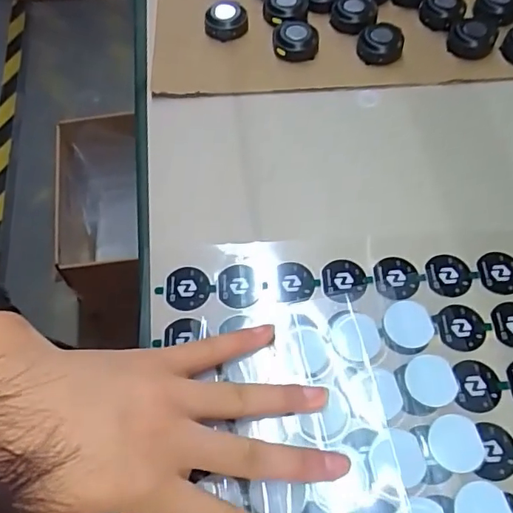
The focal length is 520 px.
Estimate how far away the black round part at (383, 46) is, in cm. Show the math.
Endpoints: (356, 44), (403, 44)
Physical span ~ 3.1 cm
Span in the image = 403 - 356 = 47 px
Distance = focal length * physical span / span in the image = 520 * 3.1 / 47 = 34.3 cm
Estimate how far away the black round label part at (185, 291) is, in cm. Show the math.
Endpoints: (166, 289), (211, 289)
Physical span ~ 2.3 cm
Span in the image = 211 - 166 = 45 px
Distance = focal length * physical span / span in the image = 520 * 2.3 / 45 = 26.6 cm
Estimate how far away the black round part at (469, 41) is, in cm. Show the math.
Endpoints: (447, 38), (496, 38)
Physical span ~ 3.3 cm
Span in the image = 496 - 447 = 49 px
Distance = focal length * physical span / span in the image = 520 * 3.3 / 49 = 35.0 cm
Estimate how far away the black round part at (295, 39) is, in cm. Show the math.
Endpoints: (272, 41), (319, 41)
Physical span ~ 3.1 cm
Span in the image = 319 - 272 = 47 px
Distance = focal length * physical span / span in the image = 520 * 3.1 / 47 = 34.3 cm
